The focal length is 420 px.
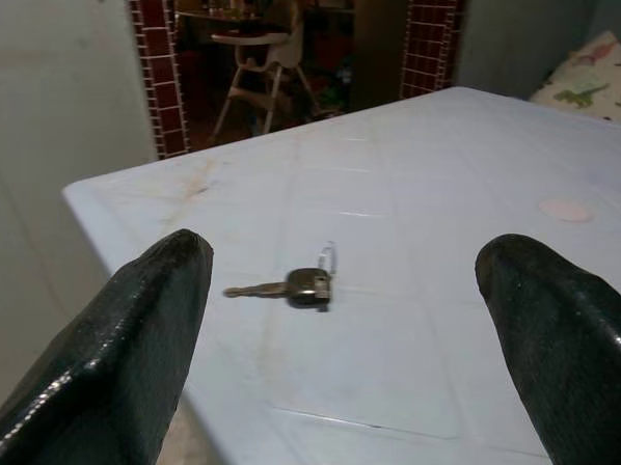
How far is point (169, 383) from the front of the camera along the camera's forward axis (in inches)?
3.02

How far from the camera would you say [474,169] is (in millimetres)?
521

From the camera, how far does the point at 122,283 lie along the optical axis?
0.233 ft

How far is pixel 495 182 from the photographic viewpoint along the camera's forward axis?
0.492 metres

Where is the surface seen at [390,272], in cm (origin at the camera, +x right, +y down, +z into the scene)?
(6.4, 3.2, 33.9)

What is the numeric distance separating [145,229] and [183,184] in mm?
101

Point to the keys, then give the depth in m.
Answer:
(297, 286), 0.306 m

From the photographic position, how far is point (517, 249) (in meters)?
0.091

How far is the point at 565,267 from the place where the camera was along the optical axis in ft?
0.261

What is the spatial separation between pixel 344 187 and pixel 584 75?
39.59 inches

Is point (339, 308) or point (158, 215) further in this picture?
point (158, 215)

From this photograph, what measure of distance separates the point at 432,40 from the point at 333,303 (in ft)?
3.949

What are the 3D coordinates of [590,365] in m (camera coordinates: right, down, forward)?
(0.043, 0.021, 0.065)

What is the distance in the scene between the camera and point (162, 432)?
0.247 feet

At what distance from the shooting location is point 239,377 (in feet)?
0.821

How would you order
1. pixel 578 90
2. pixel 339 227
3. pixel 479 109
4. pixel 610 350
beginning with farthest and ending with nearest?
pixel 578 90 > pixel 479 109 > pixel 339 227 > pixel 610 350

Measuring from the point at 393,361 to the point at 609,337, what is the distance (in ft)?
0.686

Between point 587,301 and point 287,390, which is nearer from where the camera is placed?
point 587,301
